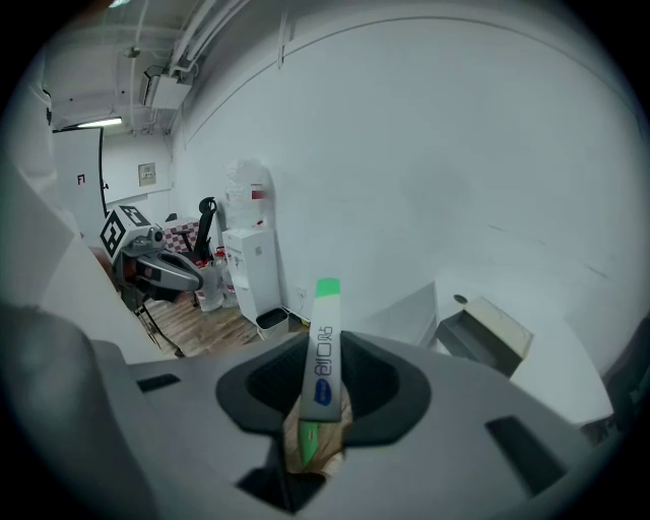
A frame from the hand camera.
(1) distance from camera to the surface at <209, 201>? Use centimeters. Answer in JSON.
Solution: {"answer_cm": 130.3}
(2) How much farther from the camera is the surface at <454, 300> than the package at pixel <323, 345>? Use centimeters. Answer in JSON.
Solution: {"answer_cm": 38.0}
(3) Less than 200cm between the lens and the surface at <245, 332>? Answer in JSON.
Solution: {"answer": true}
(4) Is the surface at <232, 161> set back farther from the camera than the surface at <326, 355>? Answer in JSON.
Solution: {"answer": true}
